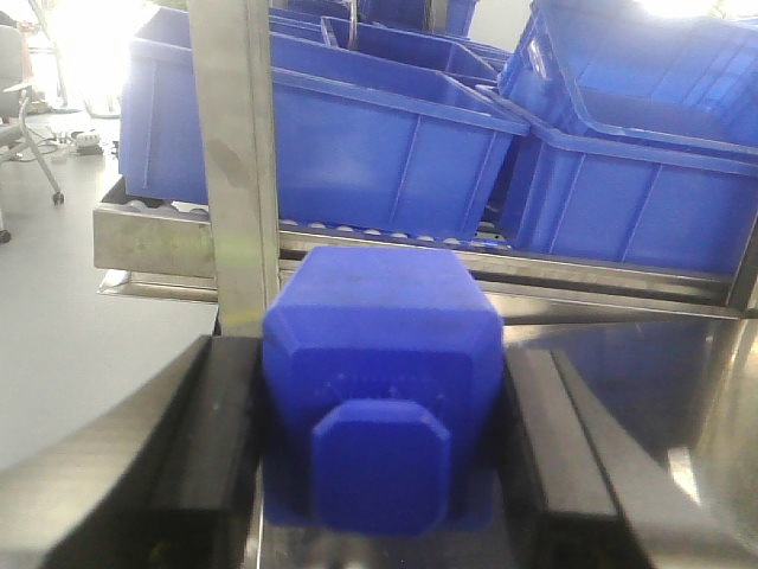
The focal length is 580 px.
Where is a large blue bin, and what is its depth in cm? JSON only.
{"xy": [383, 338], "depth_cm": 9.2}
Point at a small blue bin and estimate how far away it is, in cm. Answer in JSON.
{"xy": [422, 50], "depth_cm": 122.6}
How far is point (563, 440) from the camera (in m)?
0.086
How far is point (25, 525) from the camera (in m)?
0.062
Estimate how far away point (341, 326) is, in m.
0.095
